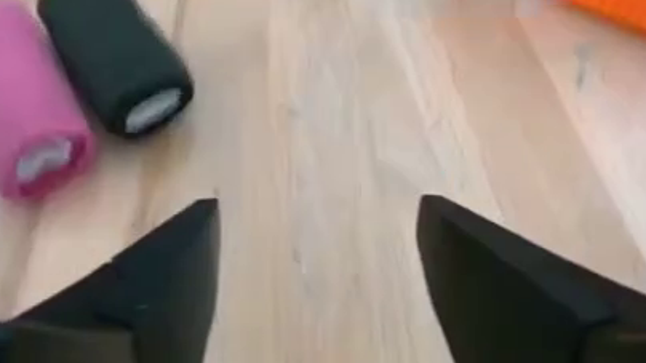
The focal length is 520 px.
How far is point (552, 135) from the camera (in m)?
0.229
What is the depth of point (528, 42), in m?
0.269
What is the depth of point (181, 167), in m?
0.221
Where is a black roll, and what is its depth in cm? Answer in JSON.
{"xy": [128, 75], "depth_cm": 21.6}
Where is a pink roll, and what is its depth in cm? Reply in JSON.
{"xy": [32, 133], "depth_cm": 19.3}
